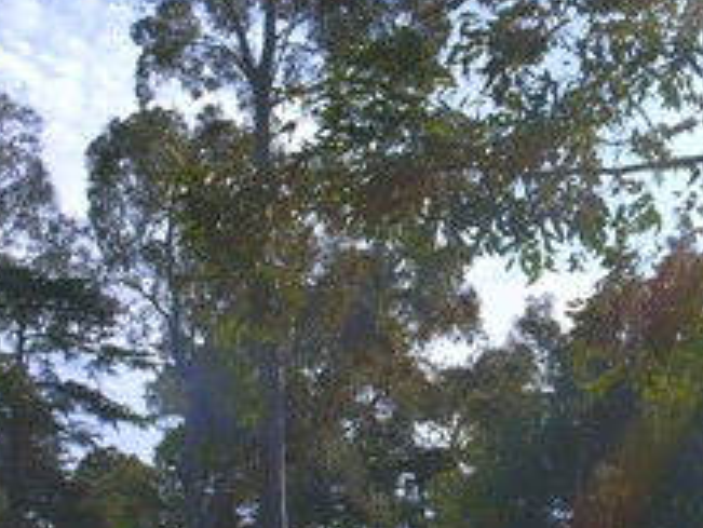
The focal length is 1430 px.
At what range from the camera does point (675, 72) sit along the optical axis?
338 inches

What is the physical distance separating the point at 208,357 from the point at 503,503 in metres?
10.9

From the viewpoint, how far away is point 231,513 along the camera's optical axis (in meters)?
59.1

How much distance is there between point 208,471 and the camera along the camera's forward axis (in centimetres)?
5687

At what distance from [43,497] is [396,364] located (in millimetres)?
16214

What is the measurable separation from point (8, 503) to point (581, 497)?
17.2 metres

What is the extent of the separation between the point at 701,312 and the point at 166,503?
65823mm

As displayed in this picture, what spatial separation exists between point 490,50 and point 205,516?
150 feet

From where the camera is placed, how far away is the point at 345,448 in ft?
153

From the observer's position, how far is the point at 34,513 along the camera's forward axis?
44.8 metres

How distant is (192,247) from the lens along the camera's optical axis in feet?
28.3

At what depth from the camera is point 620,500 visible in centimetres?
3043

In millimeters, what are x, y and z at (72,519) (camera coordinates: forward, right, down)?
(45015, -8540, 7897)

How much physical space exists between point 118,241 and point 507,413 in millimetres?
13925

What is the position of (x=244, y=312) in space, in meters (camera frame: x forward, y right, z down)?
(9.22, -0.67, 0.31)

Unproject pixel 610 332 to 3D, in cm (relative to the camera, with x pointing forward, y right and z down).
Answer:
(890, 164, 43)

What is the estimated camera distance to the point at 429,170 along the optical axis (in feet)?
25.9

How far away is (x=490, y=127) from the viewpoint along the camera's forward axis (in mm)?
8172
